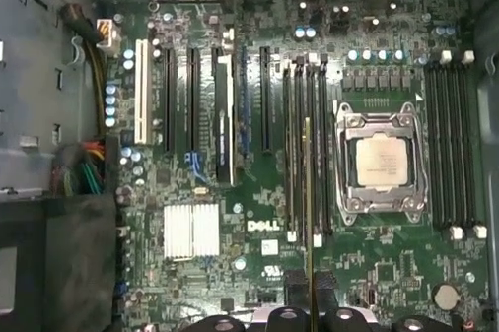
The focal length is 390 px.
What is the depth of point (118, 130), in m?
0.323
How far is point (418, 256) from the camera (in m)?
0.328
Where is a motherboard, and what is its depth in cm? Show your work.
Position in the image: (298, 131)
Edges: (119, 175), (479, 153)
Size in pixels = √((479 − 119)² + (175 − 153)²) = 361 px
True size ≈ 30.9 cm
Distance from the camera = focal length × true size / size in pixels = 390 × 30.9 / 361 = 33.4 cm
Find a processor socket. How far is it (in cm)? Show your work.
Position in the image: (379, 168)
Edges: (378, 114), (382, 212)
Size in pixels = √((382 − 378)² + (212 − 114)²) = 98 px
True size ≈ 8.3 cm
Distance from the camera = focal length × true size / size in pixels = 390 × 8.3 / 98 = 33.0 cm
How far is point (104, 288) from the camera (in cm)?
27.3
